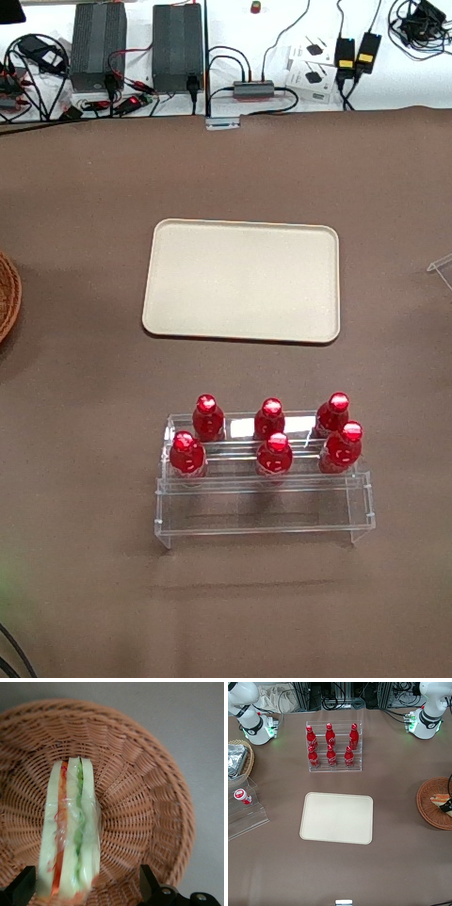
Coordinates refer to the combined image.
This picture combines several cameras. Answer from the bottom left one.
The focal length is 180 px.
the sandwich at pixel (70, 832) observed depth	15.9 centimetres
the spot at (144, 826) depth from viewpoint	24.4 centimetres
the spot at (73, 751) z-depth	22.7 centimetres
